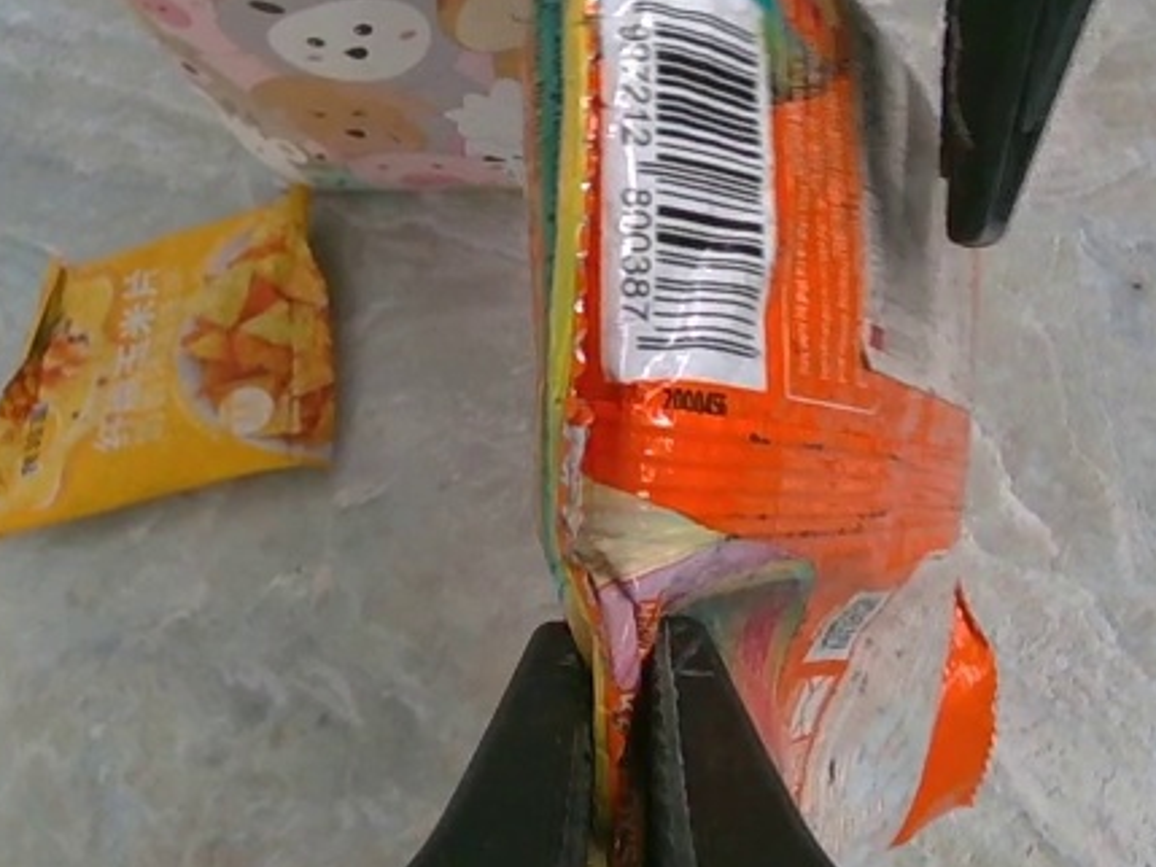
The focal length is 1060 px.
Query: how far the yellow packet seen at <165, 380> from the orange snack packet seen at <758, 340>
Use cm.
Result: 37.2
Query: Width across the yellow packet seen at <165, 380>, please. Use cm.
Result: 14.4
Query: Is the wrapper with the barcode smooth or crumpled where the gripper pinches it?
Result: It is crumpled and bunched up between the gripper fingers.
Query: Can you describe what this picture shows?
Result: A gripper pinches a shiny wrapper with a barcode above a grey stone-like surface, with a small snack packet and an object printed with cartoon animal faces nearby.
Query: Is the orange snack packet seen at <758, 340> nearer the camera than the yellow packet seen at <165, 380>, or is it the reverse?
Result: orange snack packet
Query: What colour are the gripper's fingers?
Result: Black
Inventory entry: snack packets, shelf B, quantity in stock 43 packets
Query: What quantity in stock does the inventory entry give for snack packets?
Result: 43 packets
